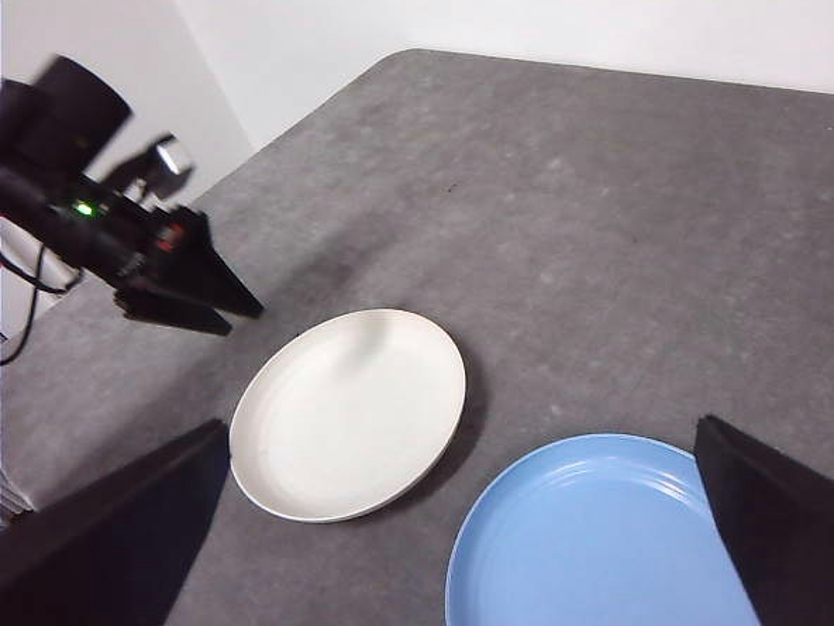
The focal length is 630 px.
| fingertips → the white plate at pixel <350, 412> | 421 millimeters |
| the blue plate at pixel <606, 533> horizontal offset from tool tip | 93 millimeters right |
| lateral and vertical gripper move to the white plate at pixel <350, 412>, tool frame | 93 millimeters left and 217 millimeters down |
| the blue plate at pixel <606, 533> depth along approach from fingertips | 222 millimeters |
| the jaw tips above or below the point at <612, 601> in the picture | above |
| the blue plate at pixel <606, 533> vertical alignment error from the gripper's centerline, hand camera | 227 millimeters down |
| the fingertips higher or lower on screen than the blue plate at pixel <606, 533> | higher |
